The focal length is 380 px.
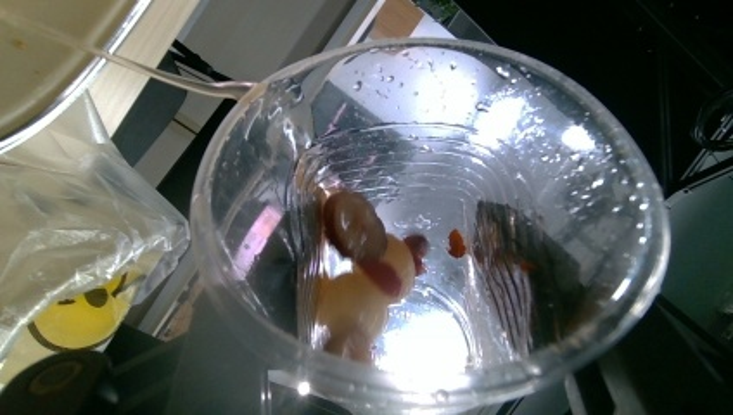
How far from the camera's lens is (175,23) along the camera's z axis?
40.7 centimetres

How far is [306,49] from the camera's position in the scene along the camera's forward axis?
5.391 ft

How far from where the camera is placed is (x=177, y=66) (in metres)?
0.976
